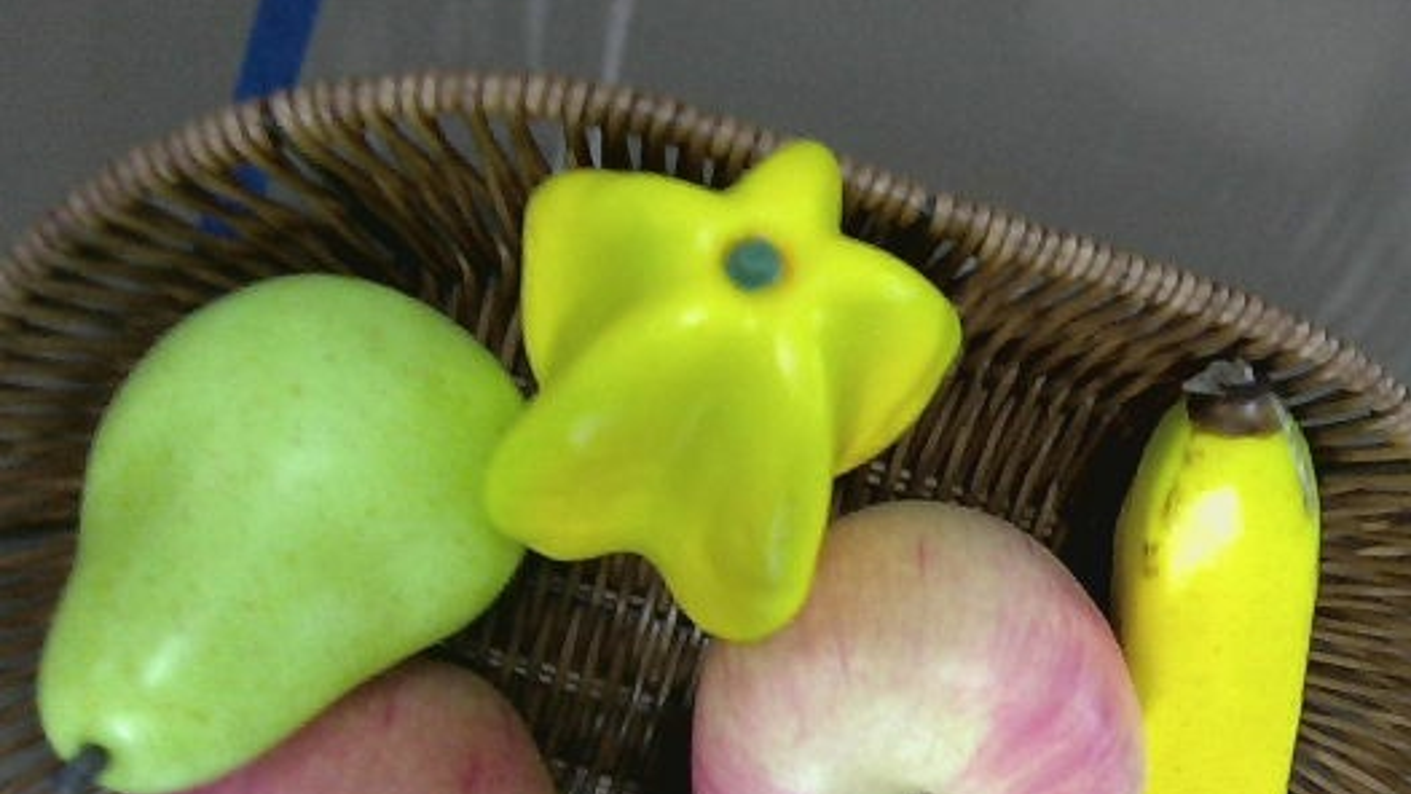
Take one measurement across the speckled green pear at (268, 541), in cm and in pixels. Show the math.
True span: about 6.1 cm
Edges: (149, 353), (357, 682)
Apparent span = sqrt((357 - 149)^2 + (682 - 353)^2) = 389 px
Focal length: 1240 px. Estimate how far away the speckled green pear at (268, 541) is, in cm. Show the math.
Depth = focal length * true span / apparent span = 1240 * 6.1 / 389 = 19.4 cm
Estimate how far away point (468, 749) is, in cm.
21.9
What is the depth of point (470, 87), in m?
0.186
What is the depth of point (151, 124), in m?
0.229
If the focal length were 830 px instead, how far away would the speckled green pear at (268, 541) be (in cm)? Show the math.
Depth = focal length * true span / apparent span = 830 * 6.1 / 389 = 13.0 cm
